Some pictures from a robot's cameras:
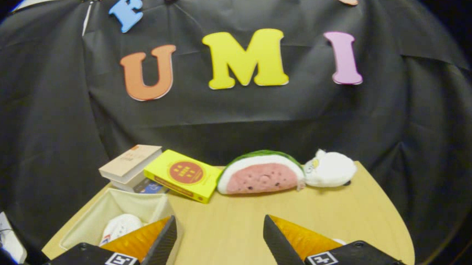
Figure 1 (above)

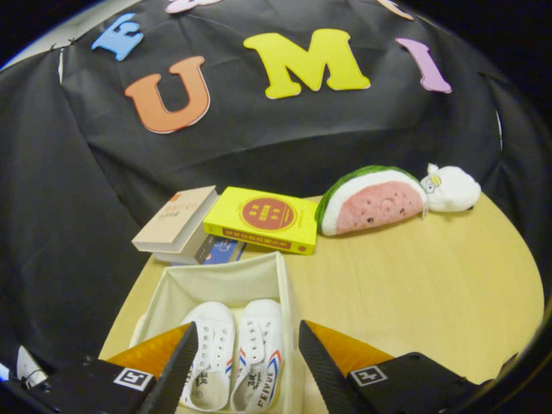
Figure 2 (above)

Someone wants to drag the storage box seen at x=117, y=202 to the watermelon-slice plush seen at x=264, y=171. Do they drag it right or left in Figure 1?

Right.

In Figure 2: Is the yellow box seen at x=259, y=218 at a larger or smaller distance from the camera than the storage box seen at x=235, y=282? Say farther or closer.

Farther.

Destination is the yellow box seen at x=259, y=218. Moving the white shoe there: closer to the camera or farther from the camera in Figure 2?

Farther.

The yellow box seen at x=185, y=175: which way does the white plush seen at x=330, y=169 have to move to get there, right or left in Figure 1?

Left.

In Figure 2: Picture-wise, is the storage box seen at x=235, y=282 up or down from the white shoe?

Up.

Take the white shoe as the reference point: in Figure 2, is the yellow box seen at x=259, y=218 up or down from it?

Up.

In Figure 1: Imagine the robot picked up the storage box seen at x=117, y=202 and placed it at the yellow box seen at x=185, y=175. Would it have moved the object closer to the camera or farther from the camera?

Farther.

